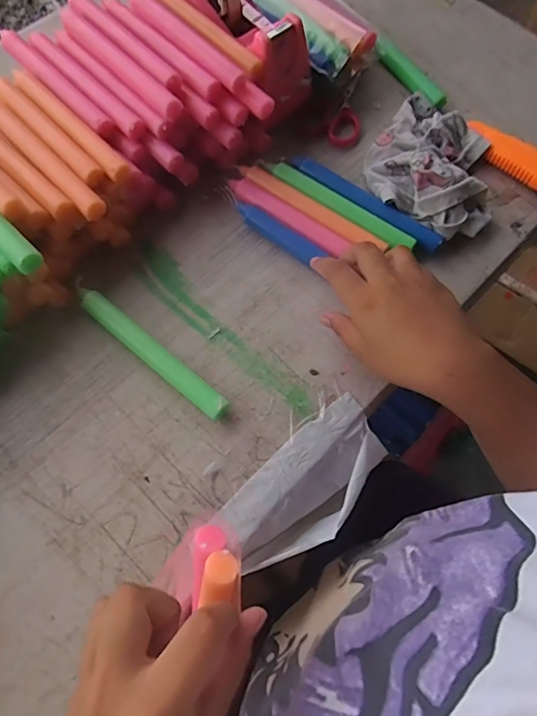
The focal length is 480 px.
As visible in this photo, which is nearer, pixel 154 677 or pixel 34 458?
pixel 154 677

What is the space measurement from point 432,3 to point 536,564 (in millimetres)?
636

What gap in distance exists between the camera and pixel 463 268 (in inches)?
17.58

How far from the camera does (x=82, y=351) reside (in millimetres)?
408

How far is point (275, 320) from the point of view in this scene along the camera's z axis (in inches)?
16.67

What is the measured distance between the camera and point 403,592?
27.0 cm

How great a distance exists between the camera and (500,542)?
0.261 m

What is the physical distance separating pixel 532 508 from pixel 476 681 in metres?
0.099

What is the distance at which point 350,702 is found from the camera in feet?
0.811

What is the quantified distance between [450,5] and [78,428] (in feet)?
2.087

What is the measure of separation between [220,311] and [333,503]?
19.0cm

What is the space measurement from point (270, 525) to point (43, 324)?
25.7 cm

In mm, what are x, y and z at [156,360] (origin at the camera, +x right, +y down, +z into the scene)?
(-92, 2, 392)

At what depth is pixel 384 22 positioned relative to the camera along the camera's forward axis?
57.0 cm

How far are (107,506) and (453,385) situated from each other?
0.266m

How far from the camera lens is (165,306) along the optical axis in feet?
1.403

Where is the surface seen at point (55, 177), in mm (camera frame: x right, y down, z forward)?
(-177, -150, 400)

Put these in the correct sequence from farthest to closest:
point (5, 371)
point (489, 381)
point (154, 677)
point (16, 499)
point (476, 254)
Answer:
1. point (476, 254)
2. point (5, 371)
3. point (16, 499)
4. point (489, 381)
5. point (154, 677)

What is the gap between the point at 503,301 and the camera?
3.350 ft

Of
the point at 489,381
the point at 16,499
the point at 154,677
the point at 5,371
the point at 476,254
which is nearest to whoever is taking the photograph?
the point at 154,677

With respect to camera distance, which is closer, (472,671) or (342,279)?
(472,671)

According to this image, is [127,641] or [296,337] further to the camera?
[296,337]

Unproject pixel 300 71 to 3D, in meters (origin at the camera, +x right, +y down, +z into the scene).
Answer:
(0.031, -0.280, 0.468)
